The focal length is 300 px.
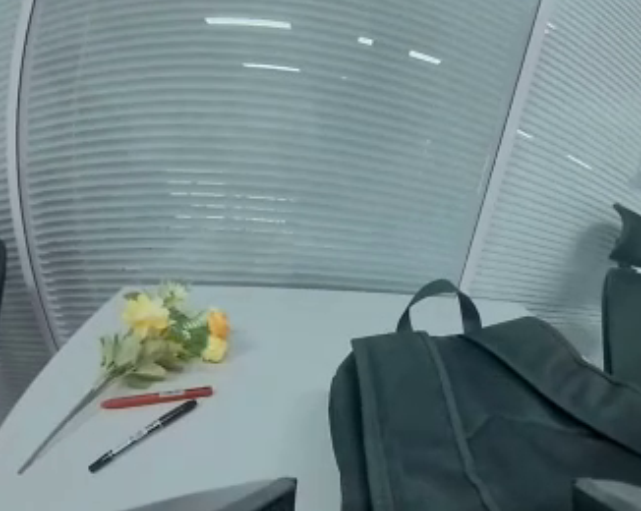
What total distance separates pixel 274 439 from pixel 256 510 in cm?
27.8

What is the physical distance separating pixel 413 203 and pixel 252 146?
34.7cm

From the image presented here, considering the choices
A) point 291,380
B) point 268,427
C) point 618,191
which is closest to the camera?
point 268,427

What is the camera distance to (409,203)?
651 millimetres

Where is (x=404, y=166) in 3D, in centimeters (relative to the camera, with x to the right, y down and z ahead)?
(16.5, -19.5, 62.8)

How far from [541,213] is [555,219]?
57 millimetres

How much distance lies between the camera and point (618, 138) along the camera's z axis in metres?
0.575

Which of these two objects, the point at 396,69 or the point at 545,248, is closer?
the point at 396,69

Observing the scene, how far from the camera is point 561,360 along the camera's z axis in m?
0.209

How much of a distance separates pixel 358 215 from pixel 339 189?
67 millimetres

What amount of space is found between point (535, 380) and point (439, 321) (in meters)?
0.380

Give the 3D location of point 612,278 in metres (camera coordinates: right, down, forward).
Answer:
(0.670, 0.007, 0.481)

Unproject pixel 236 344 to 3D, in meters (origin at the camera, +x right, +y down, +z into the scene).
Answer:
(-0.133, 0.130, 0.464)

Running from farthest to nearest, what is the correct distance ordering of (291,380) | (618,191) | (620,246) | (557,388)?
1. (618,191)
2. (620,246)
3. (291,380)
4. (557,388)

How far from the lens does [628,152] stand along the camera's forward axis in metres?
0.582

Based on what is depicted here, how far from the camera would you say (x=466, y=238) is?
2.198 ft

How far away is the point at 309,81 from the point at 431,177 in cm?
31.2

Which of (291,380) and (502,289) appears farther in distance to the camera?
(502,289)

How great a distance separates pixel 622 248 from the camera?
1.695 feet

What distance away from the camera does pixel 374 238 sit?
67.2cm

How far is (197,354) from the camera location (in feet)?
1.354

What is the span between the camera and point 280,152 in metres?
0.624

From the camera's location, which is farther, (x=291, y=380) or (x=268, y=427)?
(x=291, y=380)
